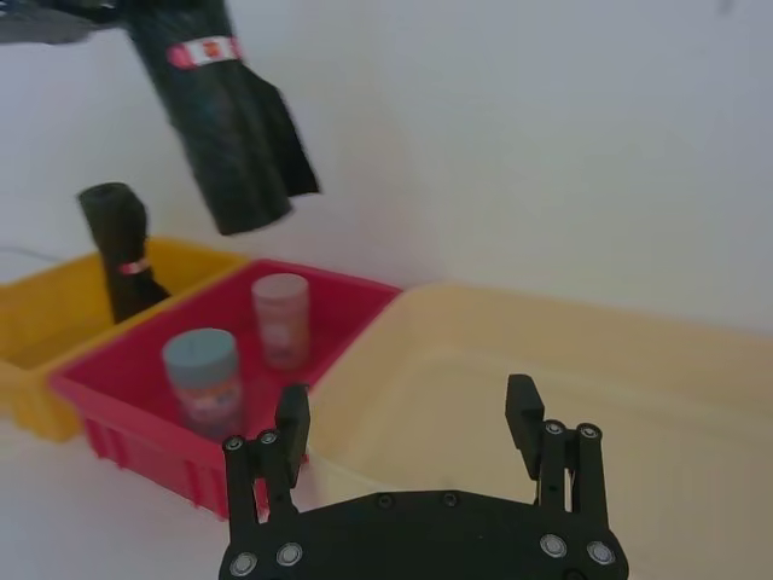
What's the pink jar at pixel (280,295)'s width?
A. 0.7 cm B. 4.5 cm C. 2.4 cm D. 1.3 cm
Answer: B.
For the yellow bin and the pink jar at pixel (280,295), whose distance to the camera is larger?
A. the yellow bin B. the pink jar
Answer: A.
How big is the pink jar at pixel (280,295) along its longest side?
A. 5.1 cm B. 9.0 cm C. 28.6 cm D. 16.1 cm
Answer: B.
